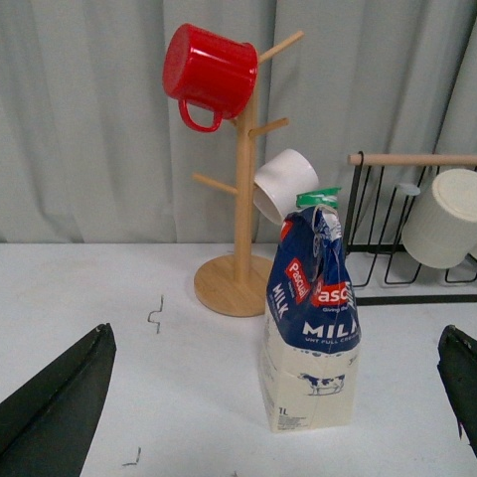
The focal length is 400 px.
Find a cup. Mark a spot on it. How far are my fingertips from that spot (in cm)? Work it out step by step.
Where the fingertips would meet: pixel (268, 328), depth ≈ 10.2 cm
Cup: pixel (210, 70), depth ≈ 35.2 cm
Forward = object depth - fingertip depth = 35.2 - 10.2 = 25.0 cm
Right of the fingertips ≈ -3.0 cm
Down from the fingertips ≈ -17.7 cm
Total distance = √(forward² + right² + down²) = √(25.0² + (-3.0)² + (-17.7)²) = 30.8 cm
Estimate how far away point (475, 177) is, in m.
0.45
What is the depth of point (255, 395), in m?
0.40
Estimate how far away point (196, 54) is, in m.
0.34
